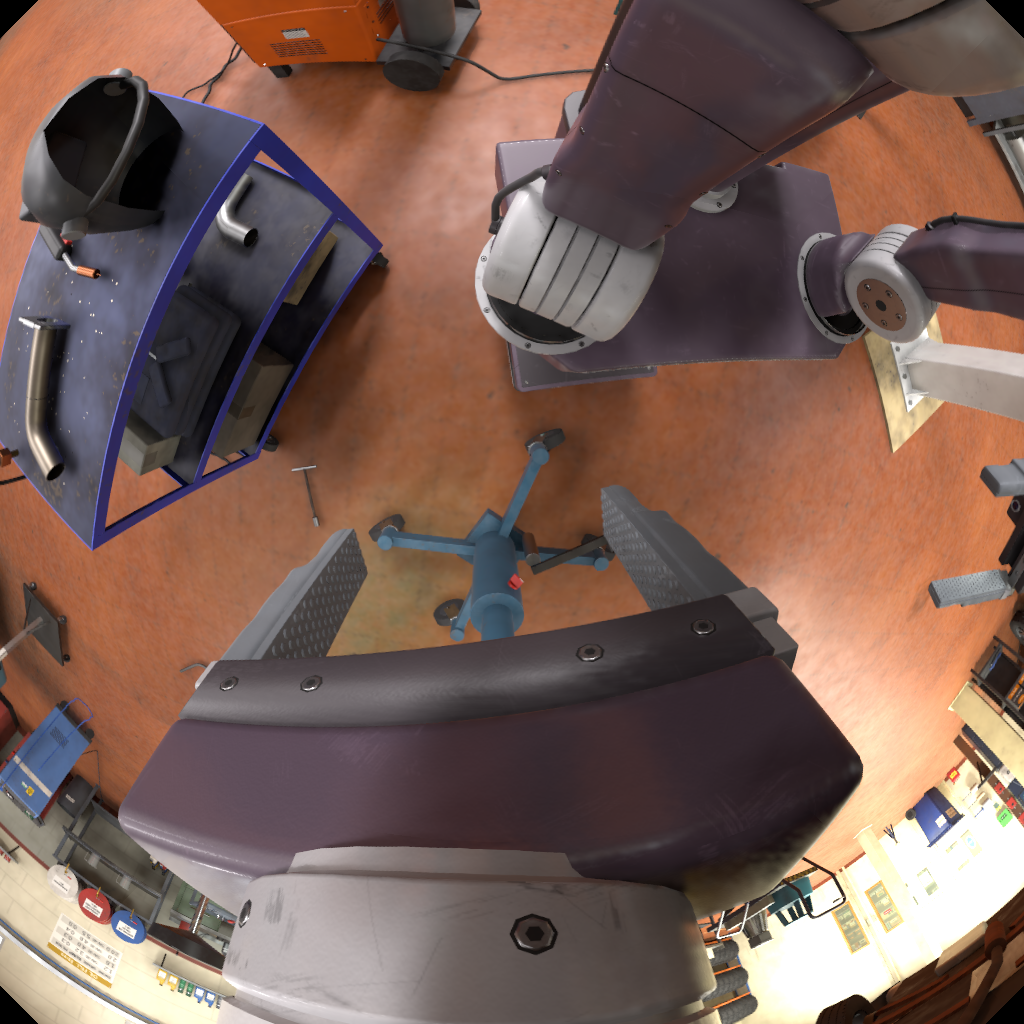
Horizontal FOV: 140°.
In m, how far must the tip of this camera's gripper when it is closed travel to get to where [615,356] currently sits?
0.287

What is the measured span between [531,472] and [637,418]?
454 mm

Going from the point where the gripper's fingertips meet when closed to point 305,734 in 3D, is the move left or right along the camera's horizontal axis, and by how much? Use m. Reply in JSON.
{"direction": "left", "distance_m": 0.018}

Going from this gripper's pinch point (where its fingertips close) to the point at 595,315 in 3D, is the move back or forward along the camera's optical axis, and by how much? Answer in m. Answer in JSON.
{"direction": "forward", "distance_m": 0.067}

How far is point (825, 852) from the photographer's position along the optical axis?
3564 millimetres

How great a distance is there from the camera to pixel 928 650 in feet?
6.611

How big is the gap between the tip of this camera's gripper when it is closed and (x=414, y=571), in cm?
137.2

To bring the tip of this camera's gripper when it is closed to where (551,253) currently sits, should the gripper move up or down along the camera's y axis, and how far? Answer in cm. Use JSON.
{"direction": "up", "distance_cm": 16.7}

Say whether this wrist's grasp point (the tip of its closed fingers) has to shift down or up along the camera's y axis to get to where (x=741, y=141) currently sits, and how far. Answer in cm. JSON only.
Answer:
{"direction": "up", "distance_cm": 12.8}

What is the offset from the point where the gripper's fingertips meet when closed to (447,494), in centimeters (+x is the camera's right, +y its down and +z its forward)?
(-20.3, -6.8, 122.0)

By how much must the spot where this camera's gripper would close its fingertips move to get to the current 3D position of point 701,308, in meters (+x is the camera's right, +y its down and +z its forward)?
(0.213, -0.222, 0.189)

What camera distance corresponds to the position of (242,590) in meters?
1.495

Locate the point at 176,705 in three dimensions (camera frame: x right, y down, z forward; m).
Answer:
(-1.987, 1.146, 1.742)

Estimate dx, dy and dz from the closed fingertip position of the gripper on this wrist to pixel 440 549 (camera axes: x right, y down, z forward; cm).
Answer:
(-19.9, 10.3, 105.6)

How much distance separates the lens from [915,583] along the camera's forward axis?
5.708ft

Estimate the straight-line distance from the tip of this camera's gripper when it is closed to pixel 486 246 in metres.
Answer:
0.308

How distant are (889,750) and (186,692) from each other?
19.269ft

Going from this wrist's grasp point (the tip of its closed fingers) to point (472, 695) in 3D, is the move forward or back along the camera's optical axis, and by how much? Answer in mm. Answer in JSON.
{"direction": "back", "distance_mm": 124}

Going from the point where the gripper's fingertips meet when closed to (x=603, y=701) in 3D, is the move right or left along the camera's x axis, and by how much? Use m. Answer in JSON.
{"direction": "right", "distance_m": 0.028}

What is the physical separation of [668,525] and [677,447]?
4.539ft
